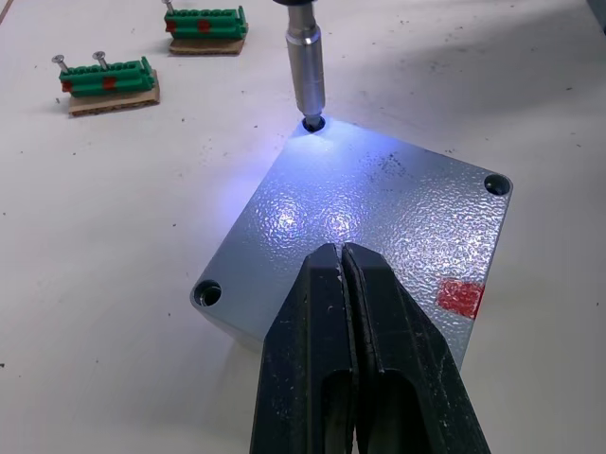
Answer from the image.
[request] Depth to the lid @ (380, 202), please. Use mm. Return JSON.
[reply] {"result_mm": 115}
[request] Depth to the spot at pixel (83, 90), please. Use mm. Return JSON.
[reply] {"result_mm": 204}
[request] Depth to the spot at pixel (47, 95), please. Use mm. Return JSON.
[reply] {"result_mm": 228}
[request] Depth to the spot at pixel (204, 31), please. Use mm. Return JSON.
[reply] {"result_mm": 220}
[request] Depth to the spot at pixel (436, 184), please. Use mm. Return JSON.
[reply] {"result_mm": 116}
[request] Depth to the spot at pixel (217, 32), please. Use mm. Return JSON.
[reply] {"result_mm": 220}
